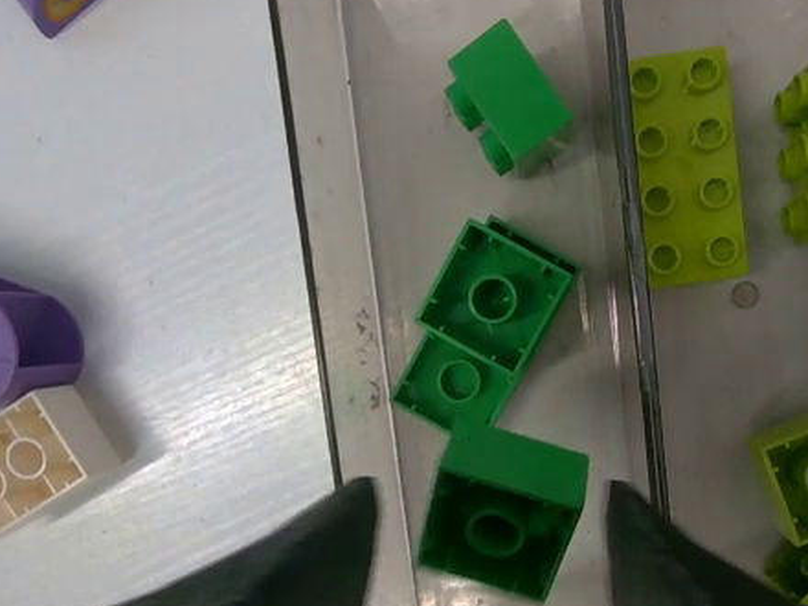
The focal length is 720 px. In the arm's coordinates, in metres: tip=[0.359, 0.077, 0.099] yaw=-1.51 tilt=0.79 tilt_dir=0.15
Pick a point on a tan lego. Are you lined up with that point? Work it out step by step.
Tan lego: pixel (44, 445)
Where the gripper would land if it went straight down: (523, 443)
Gap right in the picture: about -0.145 m
Gap up in the picture: about 0.002 m
Picture right, in the arm's axes = (cos(yaw), sin(yaw)) = (cos(-1.51), sin(-1.51)) = (0.061, -0.998)
Picture up, in the arm's axes = (-sin(yaw), cos(yaw)) = (0.998, 0.061)
Move = gap right * picture right + gap up * picture up = -0.145 * (0.061, -0.998) + 0.002 * (0.998, 0.061) = (-0.007, 0.145) m
Target = tip + move = (0.359, 0.077) + (-0.007, 0.145) = (0.352, 0.222) m
Length of the move = sqrt((-0.007)^2 + 0.145^2) = 0.145 m
Lined up (within 0.02 m)? 0.145 >= 0.02, so no
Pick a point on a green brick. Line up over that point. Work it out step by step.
Green brick: pixel (685, 120)
Where the gripper would land if it went straight down: (523, 443)
Gap right in the picture: about 0.047 m
Gap up in the picture: about 0.094 m
Picture right, in the arm's axes = (cos(yaw), sin(yaw)) = (cos(-1.51), sin(-1.51)) = (0.061, -0.998)
Picture up, in the arm's axes = (-sin(yaw), cos(yaw)) = (0.998, 0.061)
Move = gap right * picture right + gap up * picture up = 0.047 * (0.061, -0.998) + 0.094 * (0.998, 0.061) = (0.097, -0.041) m
Target = tip + move = (0.359, 0.077) + (0.097, -0.041) = (0.456, 0.036) m
Length of the move = sqrt(0.097^2 + (-0.041)^2) = 0.105 m
Already lined up (within 0.02 m)? 0.105 >= 0.02, so no
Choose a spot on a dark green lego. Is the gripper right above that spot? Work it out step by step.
Dark green lego: pixel (502, 90)
Where the gripper would land if it went straight down: (523, 443)
Gap right in the picture: about -0.003 m
Gap up in the picture: about 0.098 m
Picture right, in the arm's axes = (cos(yaw), sin(yaw)) = (cos(-1.51), sin(-1.51)) = (0.061, -0.998)
Picture up, in the arm's axes = (-sin(yaw), cos(yaw)) = (0.998, 0.061)
Move = gap right * picture right + gap up * picture up = -0.003 * (0.061, -0.998) + 0.098 * (0.998, 0.061) = (0.098, 0.009) m
Target = tip + move = (0.359, 0.077) + (0.098, 0.009) = (0.457, 0.086) m
Length of the move = sqrt(0.098^2 + 0.009^2) = 0.098 m
Lined up (within 0.02 m)? 0.098 >= 0.02, so no
